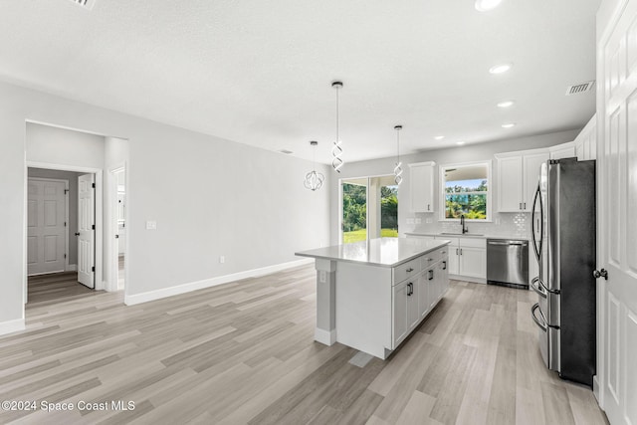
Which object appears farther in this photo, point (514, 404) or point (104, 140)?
point (104, 140)

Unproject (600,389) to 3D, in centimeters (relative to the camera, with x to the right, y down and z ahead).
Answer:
(193, 121, 191)

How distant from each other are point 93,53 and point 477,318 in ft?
16.3

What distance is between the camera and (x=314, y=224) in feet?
24.8

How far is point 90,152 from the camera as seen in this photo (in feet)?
16.2

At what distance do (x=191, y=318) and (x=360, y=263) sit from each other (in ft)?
7.96

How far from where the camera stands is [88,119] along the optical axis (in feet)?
12.1

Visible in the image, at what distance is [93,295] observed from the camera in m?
4.64

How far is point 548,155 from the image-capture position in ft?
15.4

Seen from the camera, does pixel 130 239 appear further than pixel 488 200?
No

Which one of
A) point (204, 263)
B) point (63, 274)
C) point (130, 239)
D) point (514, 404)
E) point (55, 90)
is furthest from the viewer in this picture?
point (63, 274)

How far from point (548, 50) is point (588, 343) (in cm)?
244

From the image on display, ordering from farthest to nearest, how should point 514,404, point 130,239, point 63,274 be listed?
point 63,274
point 130,239
point 514,404

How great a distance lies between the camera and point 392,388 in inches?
83.3

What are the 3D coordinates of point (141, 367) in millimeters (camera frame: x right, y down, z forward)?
(-1536, 1350, 2428)

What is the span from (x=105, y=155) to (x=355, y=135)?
457 centimetres

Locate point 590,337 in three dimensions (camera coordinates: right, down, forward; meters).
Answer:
(2.07, 0.96, 2.13)

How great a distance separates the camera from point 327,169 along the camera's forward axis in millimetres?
8102

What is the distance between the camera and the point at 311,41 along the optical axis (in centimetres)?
232

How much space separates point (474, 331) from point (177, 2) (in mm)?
4052

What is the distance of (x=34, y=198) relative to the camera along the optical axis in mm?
5938

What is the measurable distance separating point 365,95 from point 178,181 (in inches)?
130

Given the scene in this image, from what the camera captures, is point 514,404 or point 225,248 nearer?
point 514,404
